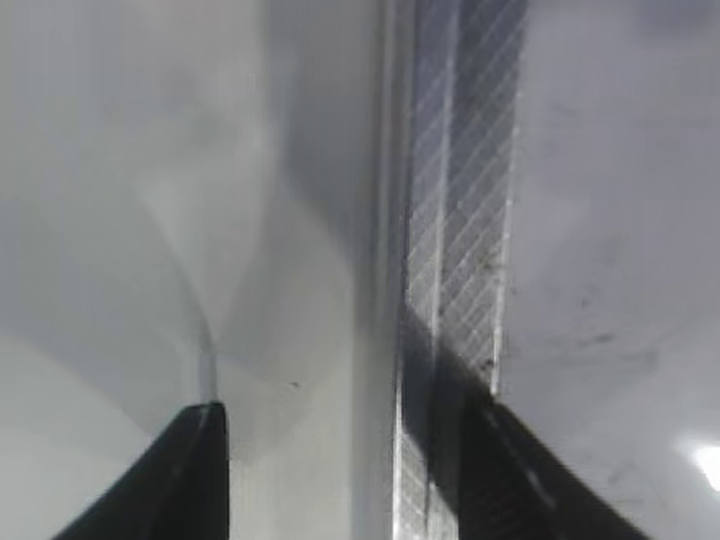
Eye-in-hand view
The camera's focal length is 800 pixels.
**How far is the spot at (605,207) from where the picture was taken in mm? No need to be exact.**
about 115 millimetres

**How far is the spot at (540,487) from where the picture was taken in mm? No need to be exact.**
about 92 millimetres

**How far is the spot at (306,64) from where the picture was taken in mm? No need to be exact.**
about 105 millimetres

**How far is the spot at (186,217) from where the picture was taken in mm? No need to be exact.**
about 109 millimetres

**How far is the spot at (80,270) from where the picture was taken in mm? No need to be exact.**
about 109 millimetres

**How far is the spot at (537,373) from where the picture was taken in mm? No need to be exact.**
about 123 millimetres

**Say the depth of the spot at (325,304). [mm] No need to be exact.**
about 119 millimetres

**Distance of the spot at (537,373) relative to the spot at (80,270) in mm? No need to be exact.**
about 69 millimetres

